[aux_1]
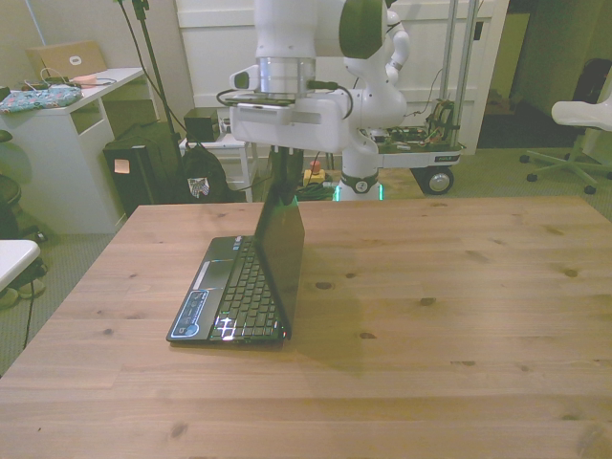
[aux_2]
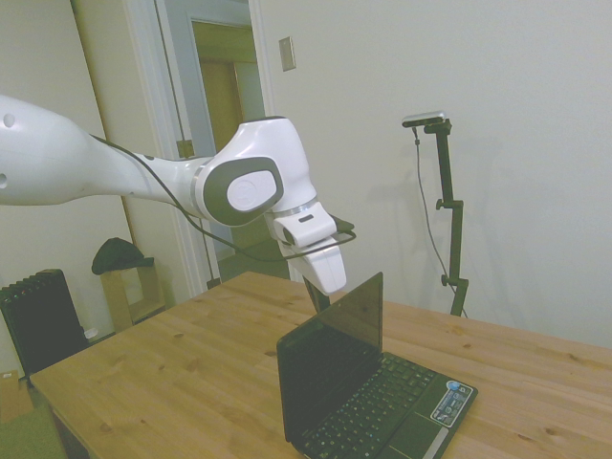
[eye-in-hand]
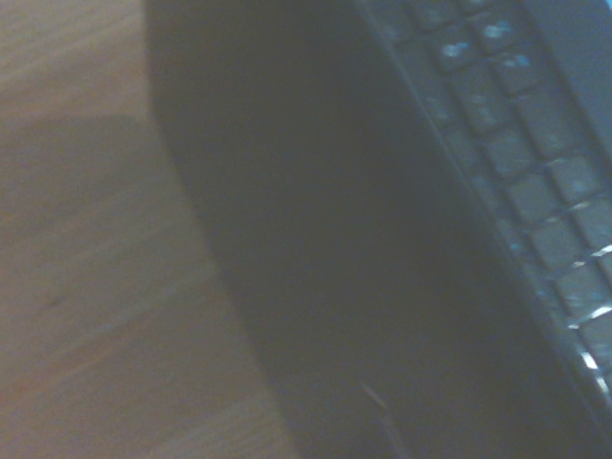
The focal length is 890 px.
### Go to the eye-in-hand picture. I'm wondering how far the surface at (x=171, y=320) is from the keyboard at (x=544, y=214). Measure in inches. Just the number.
5.7

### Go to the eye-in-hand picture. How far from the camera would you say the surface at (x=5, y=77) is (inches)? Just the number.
13.8

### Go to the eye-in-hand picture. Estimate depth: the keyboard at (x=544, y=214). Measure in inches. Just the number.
13.3

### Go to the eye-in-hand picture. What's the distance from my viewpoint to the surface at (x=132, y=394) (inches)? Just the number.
13.0

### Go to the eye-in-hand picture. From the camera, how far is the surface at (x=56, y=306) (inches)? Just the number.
13.2

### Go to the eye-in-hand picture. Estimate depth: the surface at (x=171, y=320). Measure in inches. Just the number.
13.2

